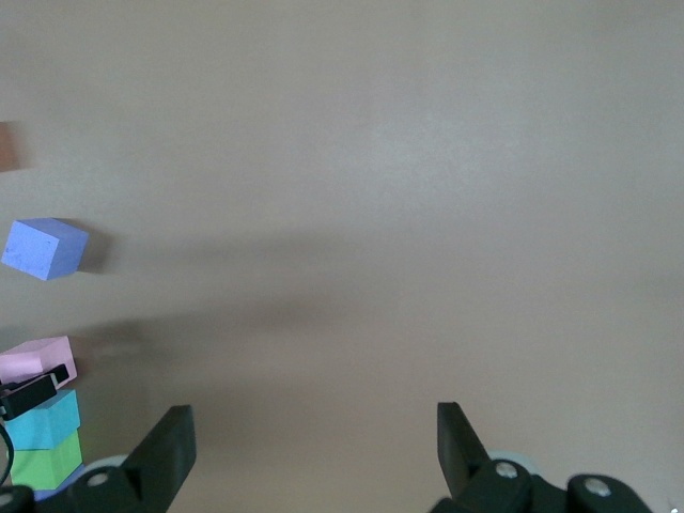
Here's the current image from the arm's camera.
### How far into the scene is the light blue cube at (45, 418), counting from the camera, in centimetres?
54.9

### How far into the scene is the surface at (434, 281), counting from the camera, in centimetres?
57.8

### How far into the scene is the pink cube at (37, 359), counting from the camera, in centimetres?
53.1

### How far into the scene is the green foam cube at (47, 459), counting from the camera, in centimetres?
55.7

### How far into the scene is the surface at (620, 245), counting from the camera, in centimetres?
56.6

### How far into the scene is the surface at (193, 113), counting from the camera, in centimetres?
55.0

